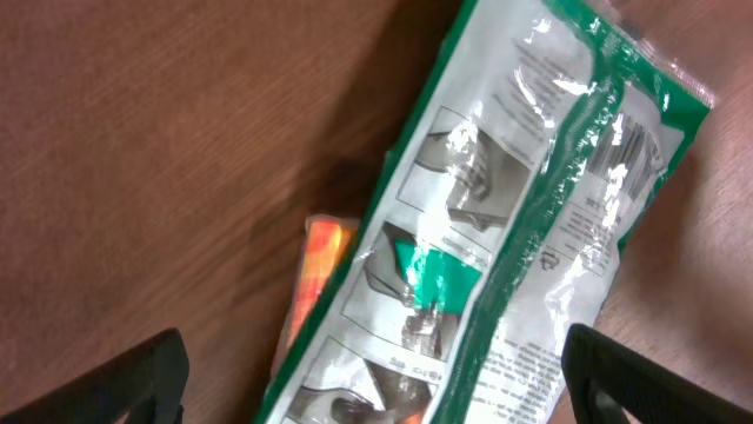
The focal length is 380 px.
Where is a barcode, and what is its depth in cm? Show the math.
Pixel: (626, 148)
Edge pixels: (610, 182), (644, 129)
Apparent span = √((644 - 610)² + (182 - 129)²) = 63 px
Real span ≈ 2.9 cm
Distance = focal length · real span / apparent span = 380 · 2.9 / 63 = 17.5 cm
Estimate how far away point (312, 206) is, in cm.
17.4
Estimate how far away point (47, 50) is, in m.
0.155
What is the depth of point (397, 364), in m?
0.145
